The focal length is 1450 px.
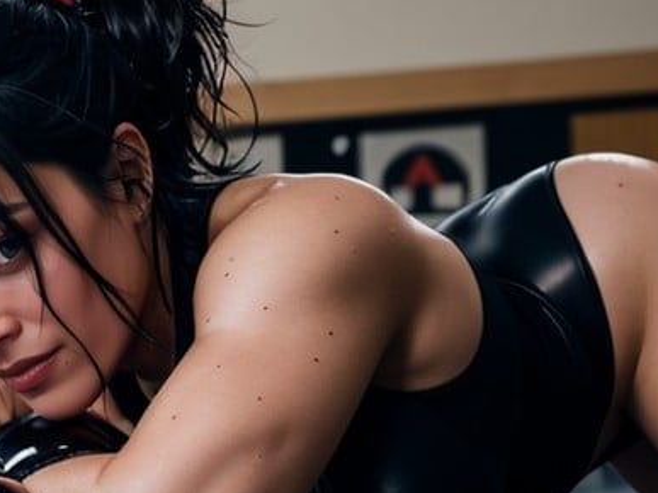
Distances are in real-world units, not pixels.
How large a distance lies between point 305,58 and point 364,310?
526 centimetres

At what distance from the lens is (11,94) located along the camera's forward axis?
1067 mm

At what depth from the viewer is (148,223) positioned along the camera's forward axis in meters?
1.16

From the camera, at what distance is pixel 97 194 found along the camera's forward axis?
1099 millimetres

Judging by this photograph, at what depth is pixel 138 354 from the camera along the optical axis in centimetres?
124

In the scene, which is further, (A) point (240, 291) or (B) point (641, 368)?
(B) point (641, 368)

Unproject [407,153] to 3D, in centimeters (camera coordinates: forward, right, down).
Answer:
(624, 34, -40)

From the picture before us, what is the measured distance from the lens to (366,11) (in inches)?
246

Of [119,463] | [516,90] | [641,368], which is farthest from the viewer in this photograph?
[516,90]

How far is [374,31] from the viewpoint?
625 centimetres

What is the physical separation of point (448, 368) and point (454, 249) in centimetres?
12

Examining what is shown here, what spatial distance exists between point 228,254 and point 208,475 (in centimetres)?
18

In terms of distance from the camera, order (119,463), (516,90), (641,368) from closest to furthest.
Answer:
(119,463), (641,368), (516,90)

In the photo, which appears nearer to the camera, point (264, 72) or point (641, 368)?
point (641, 368)

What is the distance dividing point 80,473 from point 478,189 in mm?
5182

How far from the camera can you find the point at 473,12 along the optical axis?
20.2 ft

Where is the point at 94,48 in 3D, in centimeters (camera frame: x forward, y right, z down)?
(113, -18, -15)

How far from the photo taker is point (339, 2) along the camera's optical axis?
20.6 feet

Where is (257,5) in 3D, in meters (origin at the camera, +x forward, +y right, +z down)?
(6.28, -0.31, -1.04)

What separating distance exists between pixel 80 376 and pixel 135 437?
0.31 ft

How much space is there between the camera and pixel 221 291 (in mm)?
1076

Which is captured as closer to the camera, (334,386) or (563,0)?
(334,386)

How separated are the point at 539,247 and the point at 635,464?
336 millimetres
